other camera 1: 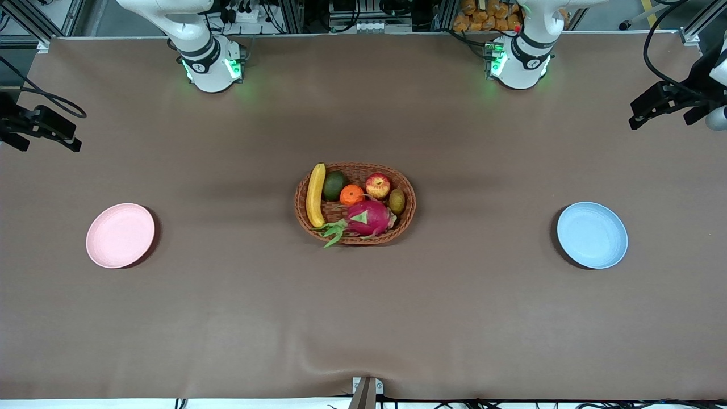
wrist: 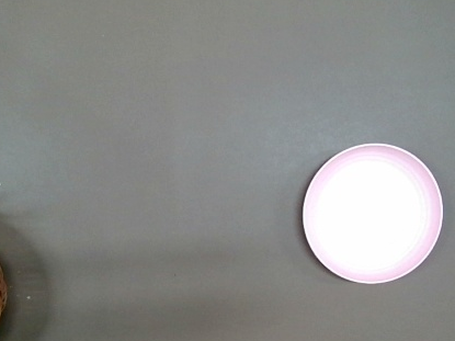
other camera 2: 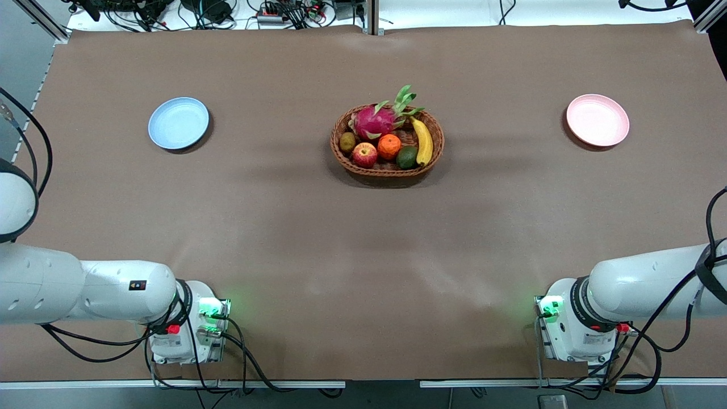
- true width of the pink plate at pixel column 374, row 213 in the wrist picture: 19.8 cm.
